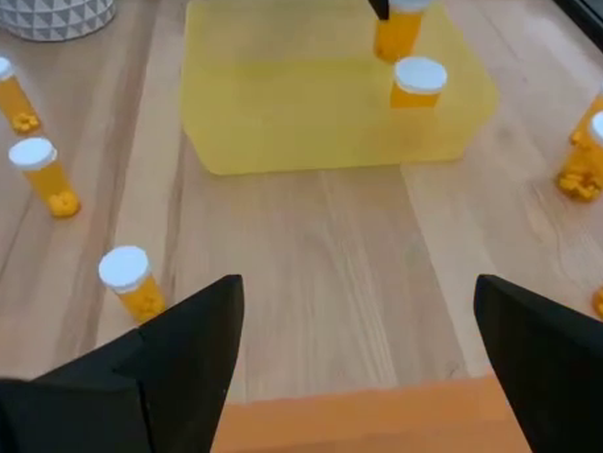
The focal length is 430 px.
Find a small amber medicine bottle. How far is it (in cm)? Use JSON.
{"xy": [126, 275], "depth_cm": 23.3}
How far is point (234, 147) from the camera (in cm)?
33.3
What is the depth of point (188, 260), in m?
0.31
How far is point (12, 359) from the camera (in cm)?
26.0
